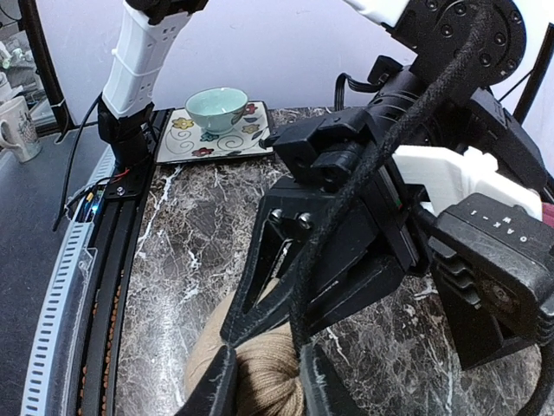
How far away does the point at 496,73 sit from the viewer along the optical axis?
0.347ft

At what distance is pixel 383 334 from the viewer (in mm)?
284

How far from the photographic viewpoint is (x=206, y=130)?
20.75 inches

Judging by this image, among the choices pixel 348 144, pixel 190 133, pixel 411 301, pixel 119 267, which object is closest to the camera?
pixel 348 144

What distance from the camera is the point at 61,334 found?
10.71 inches

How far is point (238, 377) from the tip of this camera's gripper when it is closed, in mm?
23

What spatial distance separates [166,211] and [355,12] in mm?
564

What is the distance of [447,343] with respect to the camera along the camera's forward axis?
0.268 m

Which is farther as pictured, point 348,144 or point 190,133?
point 190,133

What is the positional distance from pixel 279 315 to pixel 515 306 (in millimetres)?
84

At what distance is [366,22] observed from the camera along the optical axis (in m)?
0.555

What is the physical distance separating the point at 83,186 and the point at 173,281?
272 millimetres

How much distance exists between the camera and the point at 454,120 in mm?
153

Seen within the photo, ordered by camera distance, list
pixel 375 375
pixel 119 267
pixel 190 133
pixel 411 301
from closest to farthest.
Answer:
pixel 375 375, pixel 411 301, pixel 119 267, pixel 190 133

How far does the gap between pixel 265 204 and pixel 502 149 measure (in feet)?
0.486

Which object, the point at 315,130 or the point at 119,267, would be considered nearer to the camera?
the point at 315,130

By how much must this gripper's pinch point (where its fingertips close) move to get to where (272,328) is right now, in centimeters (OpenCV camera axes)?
(0.1, -0.5, 1.5)

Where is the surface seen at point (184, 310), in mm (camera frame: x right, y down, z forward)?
(-94, 114, 310)

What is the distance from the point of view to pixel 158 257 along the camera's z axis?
1.181 ft

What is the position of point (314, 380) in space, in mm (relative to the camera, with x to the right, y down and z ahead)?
(11, 42, 64)

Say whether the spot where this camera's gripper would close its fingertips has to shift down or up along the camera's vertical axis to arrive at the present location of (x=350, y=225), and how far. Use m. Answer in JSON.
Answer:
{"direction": "up", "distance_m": 0.046}

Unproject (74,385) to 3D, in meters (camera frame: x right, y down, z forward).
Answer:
(-0.209, 0.190, 0.233)

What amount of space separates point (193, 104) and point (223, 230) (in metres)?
0.272

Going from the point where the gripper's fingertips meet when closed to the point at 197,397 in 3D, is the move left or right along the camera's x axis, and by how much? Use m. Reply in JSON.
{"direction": "left", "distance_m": 0.017}

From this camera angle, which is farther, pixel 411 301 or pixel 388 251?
pixel 411 301

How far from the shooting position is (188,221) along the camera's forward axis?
405 millimetres

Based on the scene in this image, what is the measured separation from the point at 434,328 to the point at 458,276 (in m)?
0.257
